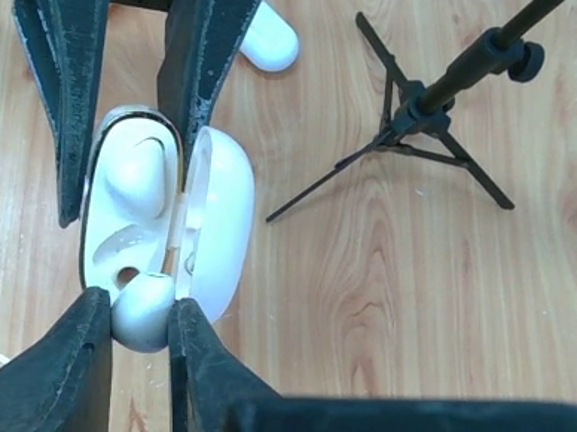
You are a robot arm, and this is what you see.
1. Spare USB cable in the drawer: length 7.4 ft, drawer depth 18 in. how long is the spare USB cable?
The spare USB cable is 7.4 ft long.
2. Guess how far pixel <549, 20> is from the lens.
58.2 cm
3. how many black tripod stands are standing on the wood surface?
There is one black tripod stand.
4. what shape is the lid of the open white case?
Rounded oval
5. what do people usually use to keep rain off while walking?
An umbrella
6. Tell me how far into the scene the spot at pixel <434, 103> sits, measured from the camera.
42.5 cm
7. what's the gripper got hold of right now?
It's holding a white earbud at the open charging case.
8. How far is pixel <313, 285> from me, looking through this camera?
46.7 cm
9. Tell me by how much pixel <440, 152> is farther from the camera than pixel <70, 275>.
10.3 cm
